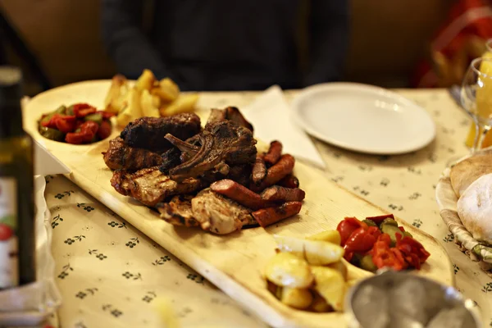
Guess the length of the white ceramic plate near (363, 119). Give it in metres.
Maybe 0.24 m.

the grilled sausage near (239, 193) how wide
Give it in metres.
I'd put it at 0.02 m.

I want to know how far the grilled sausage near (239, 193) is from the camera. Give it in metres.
It's about 1.02 m away.

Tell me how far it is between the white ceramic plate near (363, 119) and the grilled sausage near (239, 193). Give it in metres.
Roughly 0.43 m.

